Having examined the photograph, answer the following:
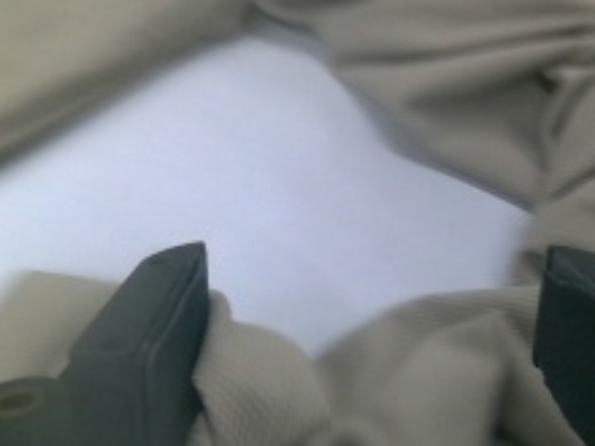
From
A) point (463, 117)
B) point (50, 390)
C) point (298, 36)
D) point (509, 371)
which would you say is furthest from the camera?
point (298, 36)

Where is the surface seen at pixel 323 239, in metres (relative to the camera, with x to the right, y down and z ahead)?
(0.007, 0.004, 0.158)

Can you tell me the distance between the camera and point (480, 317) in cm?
11.5

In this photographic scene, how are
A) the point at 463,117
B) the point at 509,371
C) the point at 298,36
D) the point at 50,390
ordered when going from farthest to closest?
the point at 298,36
the point at 463,117
the point at 509,371
the point at 50,390

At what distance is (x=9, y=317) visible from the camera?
12.3cm

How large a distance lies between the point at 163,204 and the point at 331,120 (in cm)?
5.7

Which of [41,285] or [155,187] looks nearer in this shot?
[41,285]

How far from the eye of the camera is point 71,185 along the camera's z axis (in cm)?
17.6

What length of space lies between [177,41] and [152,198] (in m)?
0.065

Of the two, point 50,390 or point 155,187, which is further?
point 155,187

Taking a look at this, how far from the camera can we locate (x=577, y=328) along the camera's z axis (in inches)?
3.29

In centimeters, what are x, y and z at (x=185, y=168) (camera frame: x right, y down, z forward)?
(-3.3, -1.6, 17.5)

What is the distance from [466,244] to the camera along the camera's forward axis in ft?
0.502

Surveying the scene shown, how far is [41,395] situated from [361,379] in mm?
61

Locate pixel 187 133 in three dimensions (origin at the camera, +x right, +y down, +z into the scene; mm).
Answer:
(-33, -27, 183)

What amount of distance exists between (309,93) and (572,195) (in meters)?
0.088

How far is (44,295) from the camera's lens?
0.126 meters

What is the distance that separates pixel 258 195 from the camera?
6.58 inches

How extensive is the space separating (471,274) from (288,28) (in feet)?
0.367

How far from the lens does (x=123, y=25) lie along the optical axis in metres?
0.206

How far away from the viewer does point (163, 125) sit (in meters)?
0.186

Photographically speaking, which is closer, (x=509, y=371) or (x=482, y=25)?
(x=509, y=371)

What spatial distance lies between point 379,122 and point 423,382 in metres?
0.096
